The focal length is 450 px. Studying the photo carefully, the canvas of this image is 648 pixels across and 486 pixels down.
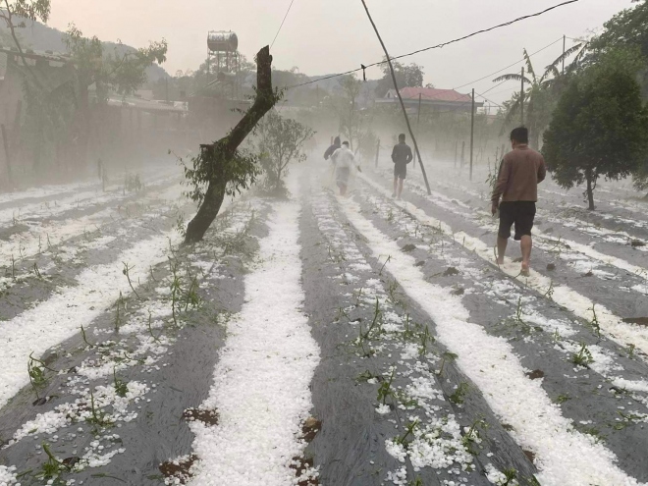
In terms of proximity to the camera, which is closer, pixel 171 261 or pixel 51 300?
pixel 51 300

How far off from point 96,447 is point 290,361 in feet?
6.59

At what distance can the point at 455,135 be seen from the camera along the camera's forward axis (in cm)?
4364

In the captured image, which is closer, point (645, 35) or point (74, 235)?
point (74, 235)

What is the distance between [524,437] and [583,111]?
13004 millimetres

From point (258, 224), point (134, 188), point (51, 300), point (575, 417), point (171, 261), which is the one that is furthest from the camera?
point (134, 188)

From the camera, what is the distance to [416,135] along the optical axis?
44764 millimetres

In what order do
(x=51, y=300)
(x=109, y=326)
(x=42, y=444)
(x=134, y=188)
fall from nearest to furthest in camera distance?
(x=42, y=444) → (x=109, y=326) → (x=51, y=300) → (x=134, y=188)

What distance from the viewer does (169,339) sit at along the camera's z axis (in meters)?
4.62

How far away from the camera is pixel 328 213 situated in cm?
1372

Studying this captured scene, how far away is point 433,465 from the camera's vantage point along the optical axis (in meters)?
2.80

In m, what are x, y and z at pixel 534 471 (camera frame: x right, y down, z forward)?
(1.41, 1.53, 2.95)

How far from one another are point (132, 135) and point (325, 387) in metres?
33.5

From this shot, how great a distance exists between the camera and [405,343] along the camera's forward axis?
4.56 meters

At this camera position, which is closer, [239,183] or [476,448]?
[476,448]

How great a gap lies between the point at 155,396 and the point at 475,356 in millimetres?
3211

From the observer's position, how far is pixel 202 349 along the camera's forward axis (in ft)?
15.2

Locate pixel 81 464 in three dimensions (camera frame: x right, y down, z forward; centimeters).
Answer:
(-150, 137, 281)

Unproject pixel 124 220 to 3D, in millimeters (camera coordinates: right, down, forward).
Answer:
(-5239, -594, 11864)

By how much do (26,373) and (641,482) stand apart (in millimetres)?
5096

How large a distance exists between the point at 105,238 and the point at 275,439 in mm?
8060

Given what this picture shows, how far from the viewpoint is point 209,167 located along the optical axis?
8679 mm

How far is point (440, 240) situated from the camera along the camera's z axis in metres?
9.82
